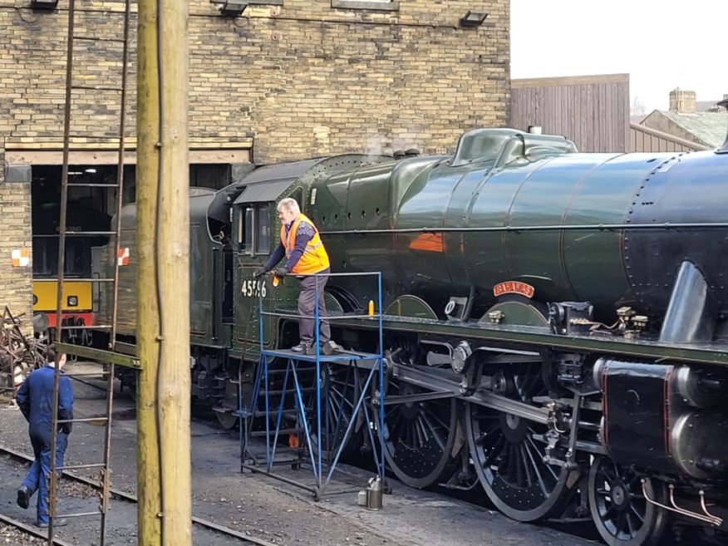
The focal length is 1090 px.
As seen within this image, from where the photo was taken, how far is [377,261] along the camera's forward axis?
33.8ft

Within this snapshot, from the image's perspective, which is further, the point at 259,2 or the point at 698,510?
the point at 259,2

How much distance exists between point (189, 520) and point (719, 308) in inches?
165

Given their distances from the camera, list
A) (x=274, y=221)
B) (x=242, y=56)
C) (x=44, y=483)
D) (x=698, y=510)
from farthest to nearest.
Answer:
(x=242, y=56)
(x=274, y=221)
(x=44, y=483)
(x=698, y=510)

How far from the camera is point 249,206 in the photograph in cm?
1174

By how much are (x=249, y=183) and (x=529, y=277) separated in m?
4.79

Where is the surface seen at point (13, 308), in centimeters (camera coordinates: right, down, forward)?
(-497, 51, 1542)

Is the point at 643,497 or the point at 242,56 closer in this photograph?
the point at 643,497

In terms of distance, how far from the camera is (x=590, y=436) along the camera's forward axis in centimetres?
785

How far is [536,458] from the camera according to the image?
8656 mm

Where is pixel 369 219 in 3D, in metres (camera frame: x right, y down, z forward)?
(0.05, -0.51, 10.35)

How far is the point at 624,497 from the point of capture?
24.5 feet

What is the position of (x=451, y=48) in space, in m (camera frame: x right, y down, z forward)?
(1.40, -3.57, 17.33)

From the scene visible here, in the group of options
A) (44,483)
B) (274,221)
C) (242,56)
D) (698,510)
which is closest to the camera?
(698,510)

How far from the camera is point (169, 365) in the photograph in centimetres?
407

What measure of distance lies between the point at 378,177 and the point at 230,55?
6729 millimetres

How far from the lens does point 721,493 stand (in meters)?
6.95

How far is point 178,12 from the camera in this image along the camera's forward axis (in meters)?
4.02

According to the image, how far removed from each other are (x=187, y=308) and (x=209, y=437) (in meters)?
8.73

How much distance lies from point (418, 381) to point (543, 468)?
1.54 metres

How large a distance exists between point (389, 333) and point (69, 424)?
3.04m

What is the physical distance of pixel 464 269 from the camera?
9125mm

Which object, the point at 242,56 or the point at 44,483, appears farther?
the point at 242,56
